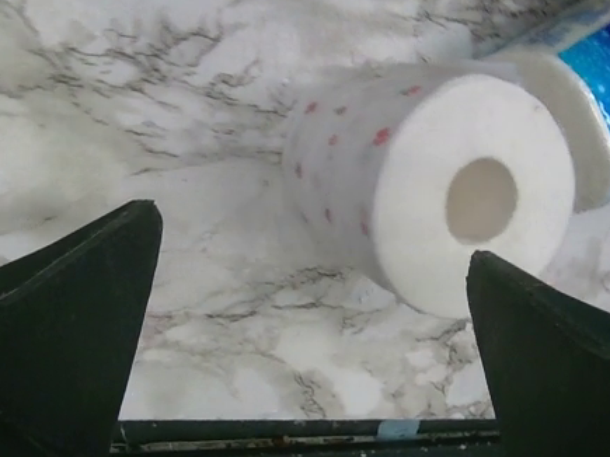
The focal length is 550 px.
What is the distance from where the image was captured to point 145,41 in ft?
0.918

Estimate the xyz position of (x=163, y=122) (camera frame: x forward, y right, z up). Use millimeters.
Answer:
(293, -75, 57)

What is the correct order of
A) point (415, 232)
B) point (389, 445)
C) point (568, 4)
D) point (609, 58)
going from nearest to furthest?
point (415, 232), point (609, 58), point (568, 4), point (389, 445)

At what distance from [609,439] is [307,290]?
27.4 cm

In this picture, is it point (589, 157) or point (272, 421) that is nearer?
point (589, 157)

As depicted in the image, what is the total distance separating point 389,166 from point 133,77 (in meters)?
0.148

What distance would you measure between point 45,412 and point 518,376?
0.089 metres

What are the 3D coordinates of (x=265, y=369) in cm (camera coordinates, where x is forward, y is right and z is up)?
(35.1, -2.4, -8.8)

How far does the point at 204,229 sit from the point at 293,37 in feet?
0.395

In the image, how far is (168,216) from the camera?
1.005 feet

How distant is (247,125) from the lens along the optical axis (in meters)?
0.309

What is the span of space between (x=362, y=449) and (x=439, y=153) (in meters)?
0.256

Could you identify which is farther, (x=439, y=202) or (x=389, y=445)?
(x=389, y=445)

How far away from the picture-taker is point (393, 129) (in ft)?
0.722

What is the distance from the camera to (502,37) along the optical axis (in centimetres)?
35.5

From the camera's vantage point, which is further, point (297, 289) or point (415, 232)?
point (297, 289)

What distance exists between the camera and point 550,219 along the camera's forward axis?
0.828 feet

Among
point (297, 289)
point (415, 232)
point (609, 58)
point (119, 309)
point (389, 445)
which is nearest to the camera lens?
point (119, 309)

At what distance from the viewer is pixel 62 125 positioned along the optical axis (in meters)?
0.276

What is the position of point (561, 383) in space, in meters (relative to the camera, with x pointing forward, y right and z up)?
(0.092, 0.043, -0.026)

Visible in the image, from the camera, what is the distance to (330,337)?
362 millimetres

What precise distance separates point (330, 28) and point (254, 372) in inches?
8.40

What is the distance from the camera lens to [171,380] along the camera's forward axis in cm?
33.0
